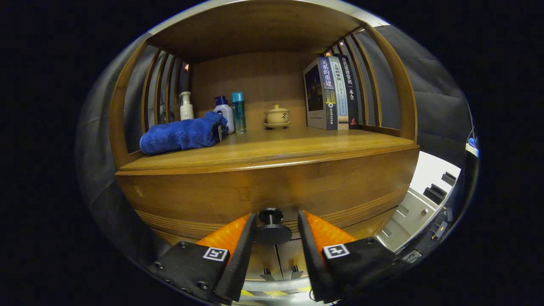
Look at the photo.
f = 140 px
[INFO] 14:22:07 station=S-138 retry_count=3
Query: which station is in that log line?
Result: The station is S-138.
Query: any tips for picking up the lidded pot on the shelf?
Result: Grip it gently around the body and keep it upright so the lid doesn't slide off.
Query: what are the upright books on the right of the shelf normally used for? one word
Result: Reading
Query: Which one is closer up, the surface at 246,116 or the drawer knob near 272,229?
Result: the drawer knob near 272,229
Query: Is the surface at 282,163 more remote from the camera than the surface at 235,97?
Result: no
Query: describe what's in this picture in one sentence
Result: A gripper with orange fingers is in front of a wooden cabinet whose shelf holds a rolled blue cloth, some bottles, a small lidded pot and a few upright books.
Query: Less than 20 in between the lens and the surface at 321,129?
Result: yes
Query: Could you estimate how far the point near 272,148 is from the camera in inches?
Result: 6.5 in
